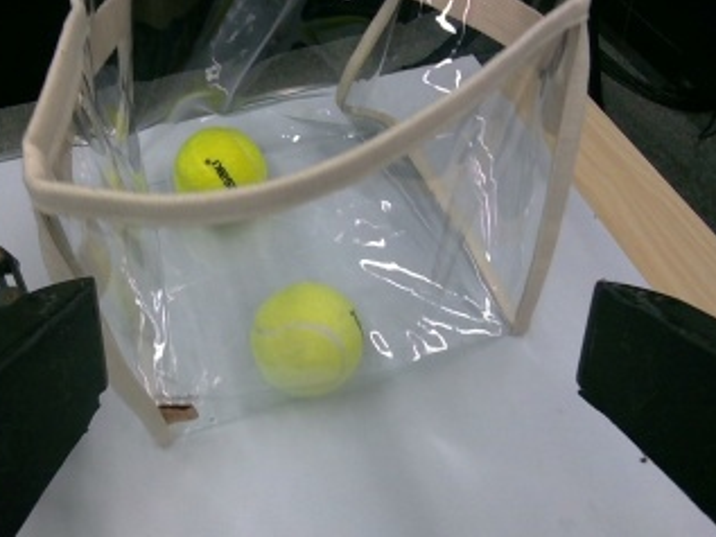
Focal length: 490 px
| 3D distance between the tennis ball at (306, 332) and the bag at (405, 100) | 11 inches. |
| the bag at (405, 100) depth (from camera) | 17 inches. |
